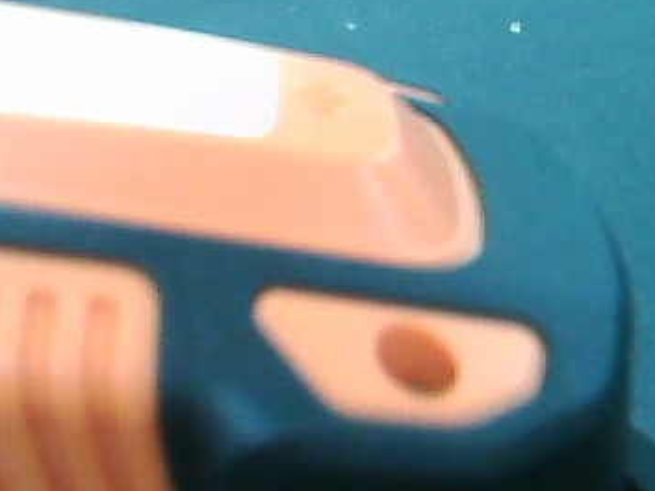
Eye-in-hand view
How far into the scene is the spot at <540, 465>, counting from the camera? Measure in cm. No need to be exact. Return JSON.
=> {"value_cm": 6}
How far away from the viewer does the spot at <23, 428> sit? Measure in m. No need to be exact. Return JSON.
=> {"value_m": 0.06}
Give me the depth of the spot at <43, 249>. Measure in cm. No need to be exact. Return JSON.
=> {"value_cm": 6}
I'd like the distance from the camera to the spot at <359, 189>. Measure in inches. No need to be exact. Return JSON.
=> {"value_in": 3}
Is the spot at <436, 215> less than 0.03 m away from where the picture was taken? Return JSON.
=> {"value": false}
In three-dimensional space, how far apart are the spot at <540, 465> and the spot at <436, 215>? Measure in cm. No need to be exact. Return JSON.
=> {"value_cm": 2}
